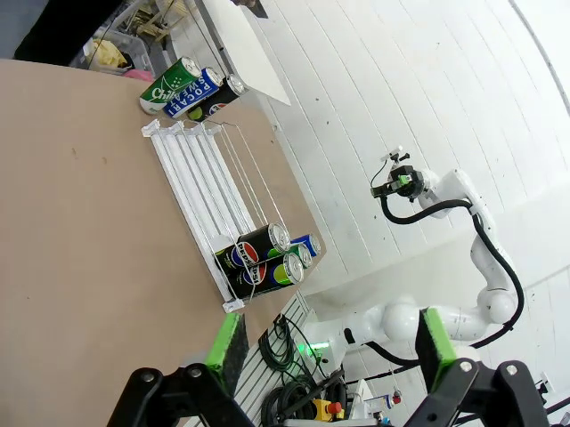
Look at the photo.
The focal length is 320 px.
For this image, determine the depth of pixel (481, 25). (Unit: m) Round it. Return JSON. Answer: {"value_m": 1.6}
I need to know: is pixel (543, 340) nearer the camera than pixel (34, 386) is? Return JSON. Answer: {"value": false}
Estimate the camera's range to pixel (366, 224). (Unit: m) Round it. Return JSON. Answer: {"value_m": 2.1}
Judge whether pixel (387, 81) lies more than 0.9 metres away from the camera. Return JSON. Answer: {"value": true}
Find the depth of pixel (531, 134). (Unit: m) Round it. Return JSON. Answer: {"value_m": 1.6}
